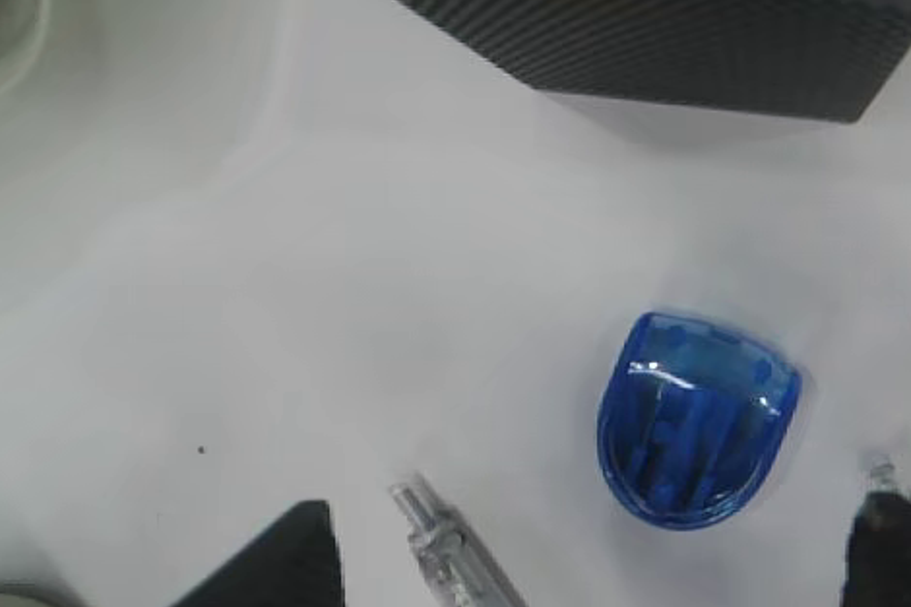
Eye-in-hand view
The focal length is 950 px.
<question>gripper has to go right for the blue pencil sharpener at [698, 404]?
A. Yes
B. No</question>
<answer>A.</answer>
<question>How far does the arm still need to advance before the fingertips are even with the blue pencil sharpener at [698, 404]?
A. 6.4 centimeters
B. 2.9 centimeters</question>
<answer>A.</answer>
